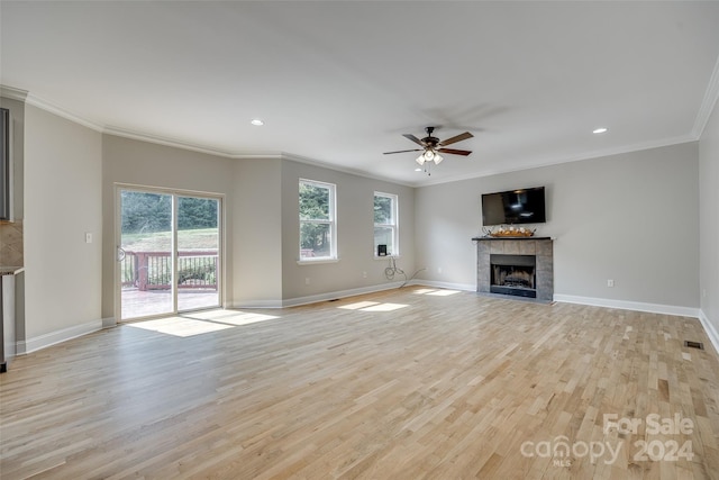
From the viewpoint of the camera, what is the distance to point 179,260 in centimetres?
487

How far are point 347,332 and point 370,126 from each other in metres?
2.75

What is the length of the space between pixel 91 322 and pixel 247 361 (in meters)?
2.61

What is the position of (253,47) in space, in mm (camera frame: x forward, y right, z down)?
(2420, -855, -1548)

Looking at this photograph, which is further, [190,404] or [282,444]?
[190,404]

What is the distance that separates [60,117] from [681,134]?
8.35 m

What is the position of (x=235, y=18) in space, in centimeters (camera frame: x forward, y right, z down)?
(211, -87, -155)

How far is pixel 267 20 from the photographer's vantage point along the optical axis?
213 centimetres

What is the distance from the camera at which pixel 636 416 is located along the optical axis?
202 centimetres

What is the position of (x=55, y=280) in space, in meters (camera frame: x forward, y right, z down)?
(3.52, -3.56, 0.47)

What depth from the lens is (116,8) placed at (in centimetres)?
200

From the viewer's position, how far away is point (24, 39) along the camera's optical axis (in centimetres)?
232

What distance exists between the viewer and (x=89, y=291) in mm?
3928

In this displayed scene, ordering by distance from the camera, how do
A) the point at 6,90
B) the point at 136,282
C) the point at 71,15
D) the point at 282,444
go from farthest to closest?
1. the point at 136,282
2. the point at 6,90
3. the point at 71,15
4. the point at 282,444

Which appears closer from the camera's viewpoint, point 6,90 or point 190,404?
point 190,404

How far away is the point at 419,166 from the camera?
20.5 ft

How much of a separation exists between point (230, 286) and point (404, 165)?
4.05 metres

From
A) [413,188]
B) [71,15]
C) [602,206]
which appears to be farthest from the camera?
[413,188]

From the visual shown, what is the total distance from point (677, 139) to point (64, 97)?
26.8ft

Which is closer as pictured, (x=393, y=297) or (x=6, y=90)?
(x=6, y=90)

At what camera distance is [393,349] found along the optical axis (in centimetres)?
329

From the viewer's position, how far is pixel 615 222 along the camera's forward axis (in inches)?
203

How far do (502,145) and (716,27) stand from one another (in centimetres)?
271
